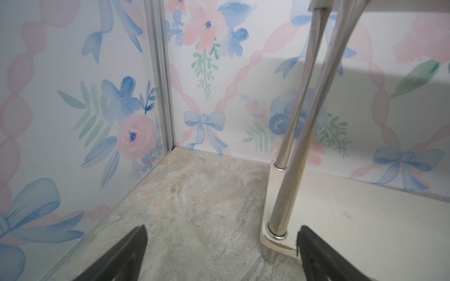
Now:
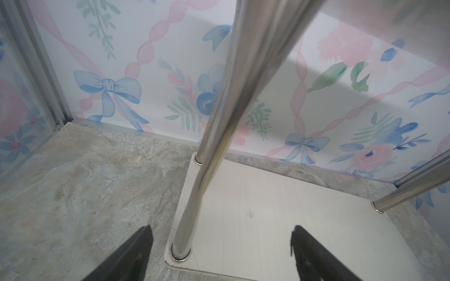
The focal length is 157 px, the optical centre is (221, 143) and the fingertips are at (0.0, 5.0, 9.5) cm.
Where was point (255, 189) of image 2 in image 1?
[348, 194]
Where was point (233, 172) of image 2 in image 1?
[317, 178]
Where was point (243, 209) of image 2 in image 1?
[337, 210]
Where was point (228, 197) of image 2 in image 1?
[316, 197]
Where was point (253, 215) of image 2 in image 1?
[351, 216]
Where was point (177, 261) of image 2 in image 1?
[275, 237]
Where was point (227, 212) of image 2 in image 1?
[318, 209]
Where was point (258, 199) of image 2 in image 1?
[354, 203]
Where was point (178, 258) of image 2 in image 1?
[276, 234]
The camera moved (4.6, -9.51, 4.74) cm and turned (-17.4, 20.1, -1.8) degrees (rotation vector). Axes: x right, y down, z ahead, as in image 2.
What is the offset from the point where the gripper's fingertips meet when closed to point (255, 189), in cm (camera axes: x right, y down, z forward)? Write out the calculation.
In image 1: (348, 194)
Lens distortion: small
With the camera's turn undone = (348, 194) rotated by (17.4, -20.1, 1.8) degrees = (271, 142)
Shift in y = 142 - 189 = -47 px
Pixels from centre = 142 - 143 = -1 px
Depth = (focal length * move down - pixels from centre * move ahead) / shift = (157 * (-9.51) - (-1) * 4.74) / (-47) = (-1493.07 - (-4.74)) / (-47) = -1488.33 / (-47) = 31.7 cm
Right of the camera: about 6.9 cm
Down from the camera: about 8.7 cm
Offset = (right, down, depth) - fingertips = (6.9, 8.7, 31.7) - (0.0, 5.0, 9.5) = (6.9, 3.7, 22.2) cm
Between the fingers? no
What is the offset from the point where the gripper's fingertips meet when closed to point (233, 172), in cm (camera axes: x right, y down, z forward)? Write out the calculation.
In image 1: (317, 178)
Lens distortion: small
With the camera's turn undone = (317, 178) rotated by (17.4, -20.1, 1.8) degrees = (251, 130)
Shift in y = 130 - 172 = -42 px
Pixels from centre = 130 - 143 = -13 px
Depth = (focal length * move down - pixels from centre * move ahead) / shift = (157 * (-9.51) - (-13) * 4.74) / (-42) = (-1493.07 - (-61.62)) / (-42) = -1431.45 / (-42) = 34.1 cm
Right of the camera: about 2.5 cm
Down from the camera: about 6.0 cm
Offset = (right, down, depth) - fingertips = (2.5, 6.0, 34.1) - (0.0, 5.0, 9.5) = (2.5, 1.0, 24.6) cm
Between the fingers? no
